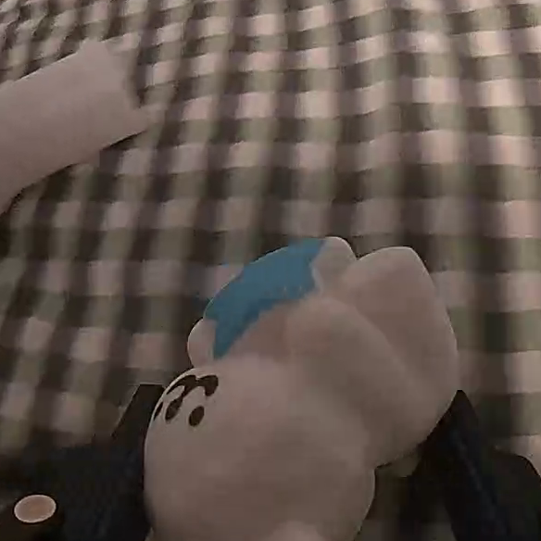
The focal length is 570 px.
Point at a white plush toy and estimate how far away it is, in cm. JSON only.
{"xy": [320, 376], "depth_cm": 8.2}
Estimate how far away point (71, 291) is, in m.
0.151
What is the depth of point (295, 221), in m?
0.149
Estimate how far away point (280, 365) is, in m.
0.082
